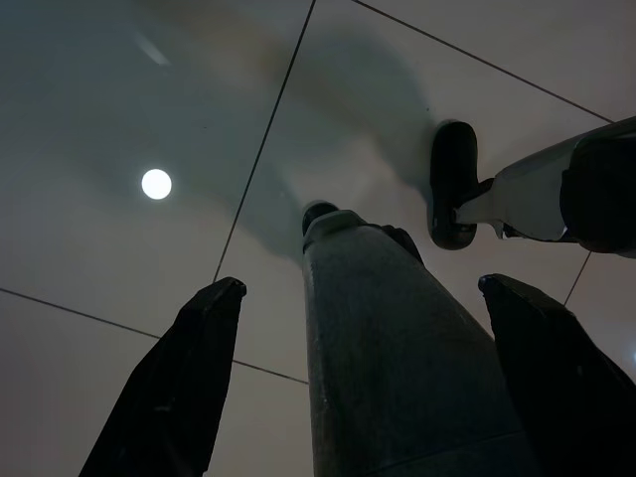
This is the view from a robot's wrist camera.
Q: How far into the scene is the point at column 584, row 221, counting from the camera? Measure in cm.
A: ~31.1 cm
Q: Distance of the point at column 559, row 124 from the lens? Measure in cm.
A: ~64.9 cm
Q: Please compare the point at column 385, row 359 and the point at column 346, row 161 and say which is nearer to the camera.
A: the point at column 385, row 359
